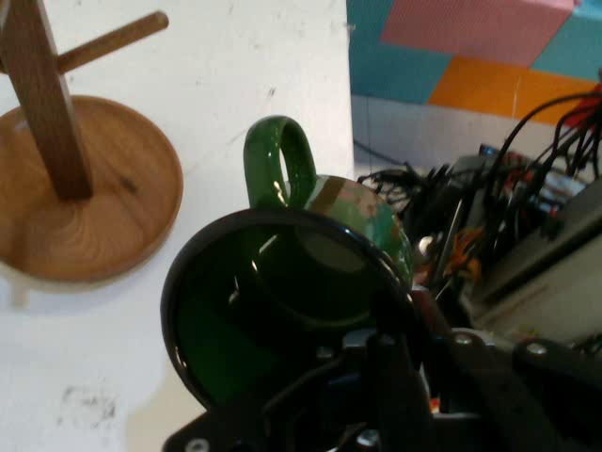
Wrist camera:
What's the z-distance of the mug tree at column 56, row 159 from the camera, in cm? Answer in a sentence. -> From the viewpoint of this photo, the mug tree at column 56, row 159 is 36 cm away.
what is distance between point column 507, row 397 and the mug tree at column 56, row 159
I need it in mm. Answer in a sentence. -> distance from point column 507, row 397 to the mug tree at column 56, row 159 is roughly 329 mm
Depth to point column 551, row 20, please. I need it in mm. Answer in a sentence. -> Looking through the camera, point column 551, row 20 is about 1013 mm away.
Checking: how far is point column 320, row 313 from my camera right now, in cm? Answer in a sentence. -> Point column 320, row 313 has a depth from the camera of 23 cm.
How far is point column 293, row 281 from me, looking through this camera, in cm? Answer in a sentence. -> The estimated depth of point column 293, row 281 from the camera is 23 cm.
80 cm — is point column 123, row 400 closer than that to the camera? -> yes
